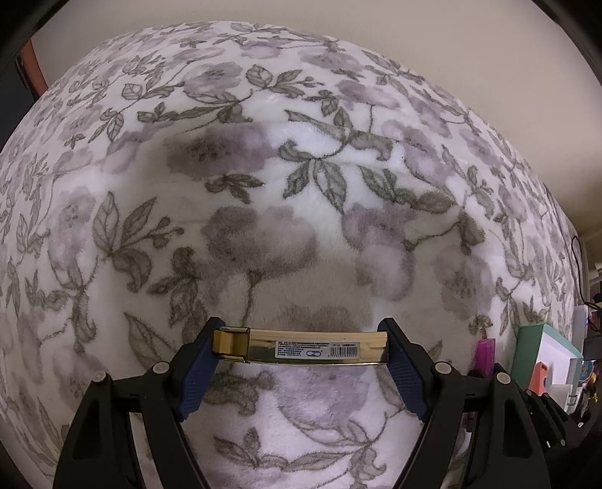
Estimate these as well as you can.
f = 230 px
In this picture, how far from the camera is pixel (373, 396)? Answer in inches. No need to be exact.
About 4 inches

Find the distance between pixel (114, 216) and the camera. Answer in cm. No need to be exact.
About 12 centimetres

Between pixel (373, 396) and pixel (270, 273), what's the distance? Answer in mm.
About 97 millimetres

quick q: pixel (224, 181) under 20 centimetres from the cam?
Yes

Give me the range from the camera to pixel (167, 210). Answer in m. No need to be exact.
About 0.13 metres

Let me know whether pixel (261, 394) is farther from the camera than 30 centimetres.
No

